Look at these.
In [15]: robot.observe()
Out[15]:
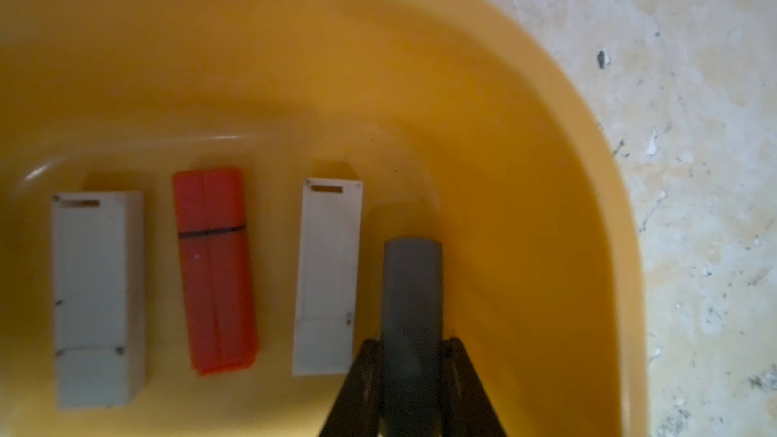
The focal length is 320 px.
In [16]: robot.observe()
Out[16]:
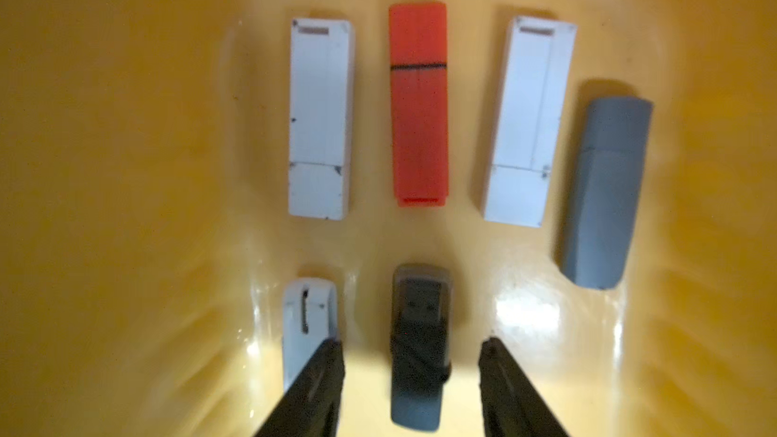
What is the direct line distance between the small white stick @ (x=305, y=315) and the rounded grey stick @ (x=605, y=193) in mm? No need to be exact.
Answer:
101mm
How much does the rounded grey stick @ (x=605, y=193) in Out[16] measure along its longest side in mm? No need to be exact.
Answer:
55mm
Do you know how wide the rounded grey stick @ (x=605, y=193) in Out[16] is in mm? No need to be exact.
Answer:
20mm
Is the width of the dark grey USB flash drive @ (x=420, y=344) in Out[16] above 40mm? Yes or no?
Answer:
no
